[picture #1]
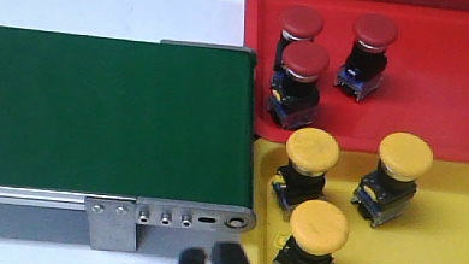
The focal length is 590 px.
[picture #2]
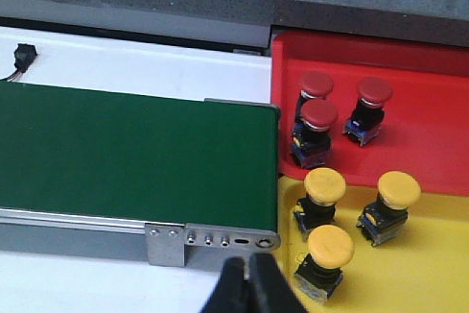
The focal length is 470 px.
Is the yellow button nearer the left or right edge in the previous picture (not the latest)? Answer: Right.
